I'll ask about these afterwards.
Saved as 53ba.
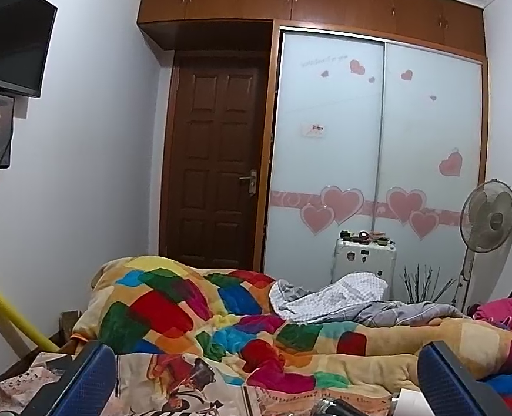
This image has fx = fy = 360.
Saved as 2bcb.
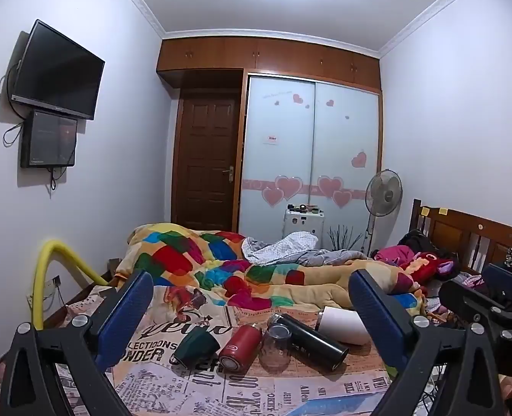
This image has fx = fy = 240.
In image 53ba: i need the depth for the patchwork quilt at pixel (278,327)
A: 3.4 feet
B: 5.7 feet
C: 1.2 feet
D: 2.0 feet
A: 3.4 feet
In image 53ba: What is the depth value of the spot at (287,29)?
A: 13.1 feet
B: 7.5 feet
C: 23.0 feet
B: 7.5 feet
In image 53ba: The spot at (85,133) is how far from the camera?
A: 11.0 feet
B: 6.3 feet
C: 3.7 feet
B: 6.3 feet
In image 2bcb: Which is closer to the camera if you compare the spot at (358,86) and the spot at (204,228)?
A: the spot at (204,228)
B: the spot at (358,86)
B: the spot at (358,86)
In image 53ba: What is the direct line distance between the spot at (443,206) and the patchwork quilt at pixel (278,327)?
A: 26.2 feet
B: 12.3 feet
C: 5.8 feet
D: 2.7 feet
C: 5.8 feet
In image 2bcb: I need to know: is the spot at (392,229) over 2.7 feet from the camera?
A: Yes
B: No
A: Yes
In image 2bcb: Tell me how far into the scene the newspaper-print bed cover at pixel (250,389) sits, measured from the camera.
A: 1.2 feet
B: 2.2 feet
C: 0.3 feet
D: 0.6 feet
A: 1.2 feet
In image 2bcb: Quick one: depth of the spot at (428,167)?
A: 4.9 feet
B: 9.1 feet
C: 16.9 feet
A: 4.9 feet
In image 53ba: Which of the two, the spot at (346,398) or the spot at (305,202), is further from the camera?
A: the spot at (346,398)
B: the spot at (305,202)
B: the spot at (305,202)
